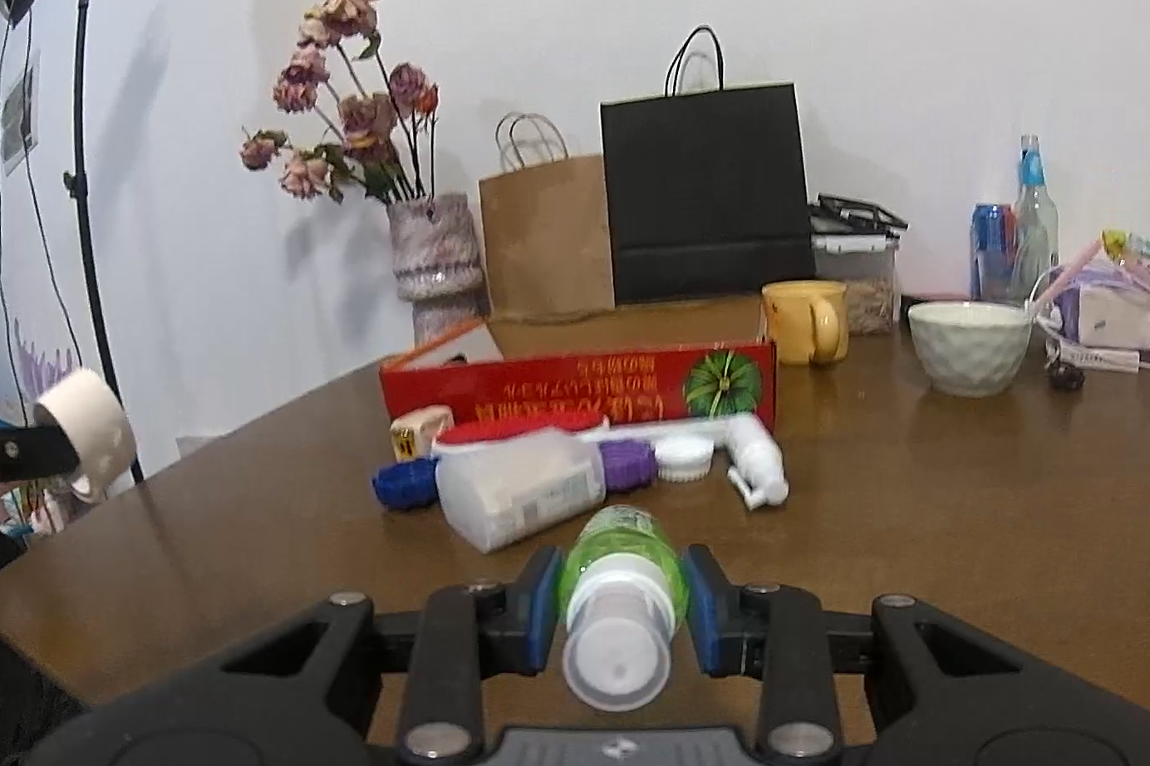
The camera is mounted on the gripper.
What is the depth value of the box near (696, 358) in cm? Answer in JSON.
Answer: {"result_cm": 46.0}
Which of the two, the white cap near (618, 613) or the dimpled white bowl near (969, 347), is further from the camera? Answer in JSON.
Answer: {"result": "dimpled white bowl"}
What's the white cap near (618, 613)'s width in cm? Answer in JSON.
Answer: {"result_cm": 1.9}
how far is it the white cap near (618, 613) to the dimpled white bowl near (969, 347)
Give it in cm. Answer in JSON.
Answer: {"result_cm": 46.7}
